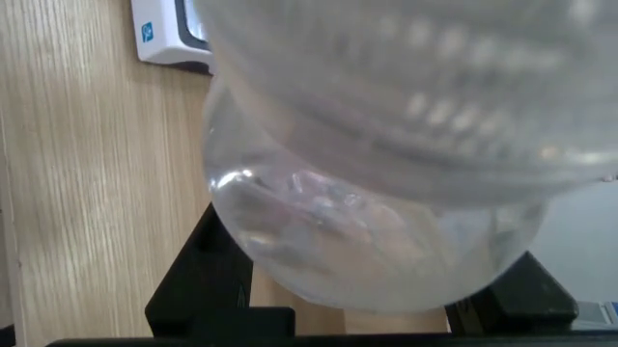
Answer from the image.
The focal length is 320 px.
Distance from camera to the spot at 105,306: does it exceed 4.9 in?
yes
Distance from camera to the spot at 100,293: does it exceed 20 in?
no
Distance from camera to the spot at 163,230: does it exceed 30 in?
no
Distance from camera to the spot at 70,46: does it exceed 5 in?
yes
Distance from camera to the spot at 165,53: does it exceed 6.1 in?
yes
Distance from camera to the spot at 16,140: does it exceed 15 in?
no
